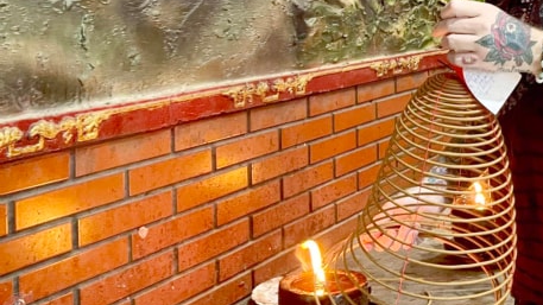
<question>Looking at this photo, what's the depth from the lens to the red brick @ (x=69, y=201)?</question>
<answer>Roughly 1.668 meters from the viewpoint.</answer>
